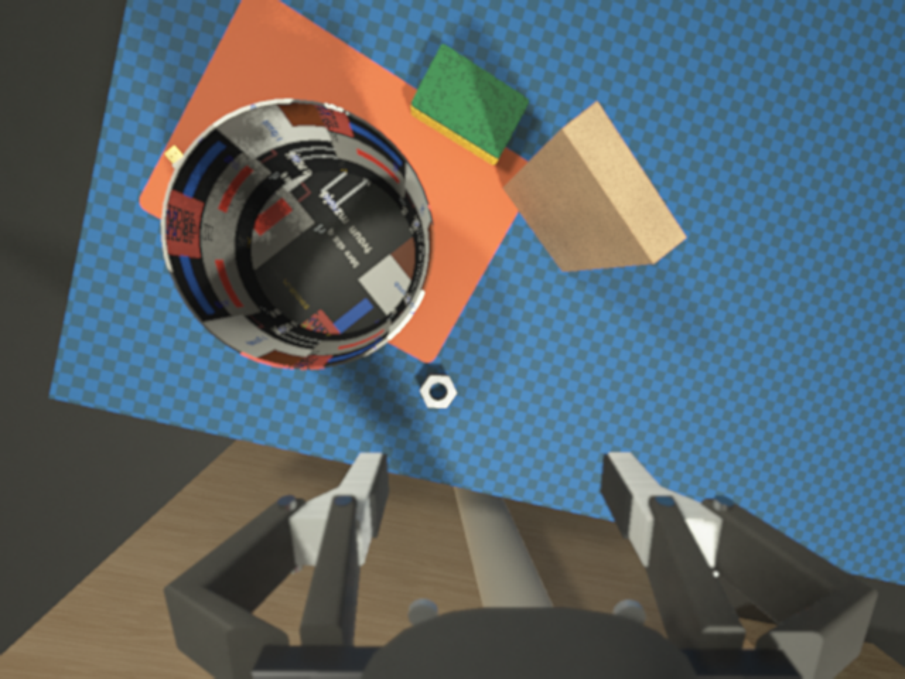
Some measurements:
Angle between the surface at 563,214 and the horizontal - 90°
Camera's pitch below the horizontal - 81°
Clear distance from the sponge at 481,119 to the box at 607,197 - 2.4 cm
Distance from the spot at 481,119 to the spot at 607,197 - 18.6 cm
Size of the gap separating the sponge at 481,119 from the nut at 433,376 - 21.9 cm
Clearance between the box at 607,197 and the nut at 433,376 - 16.3 cm
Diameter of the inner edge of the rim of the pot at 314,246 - 17.7 cm
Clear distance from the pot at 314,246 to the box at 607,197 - 9.2 cm
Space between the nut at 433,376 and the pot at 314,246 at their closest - 7.0 cm
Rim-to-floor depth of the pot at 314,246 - 14.1 cm
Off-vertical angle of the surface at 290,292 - 90°
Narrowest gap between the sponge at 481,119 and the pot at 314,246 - 7.0 cm
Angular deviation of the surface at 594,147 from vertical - 90°
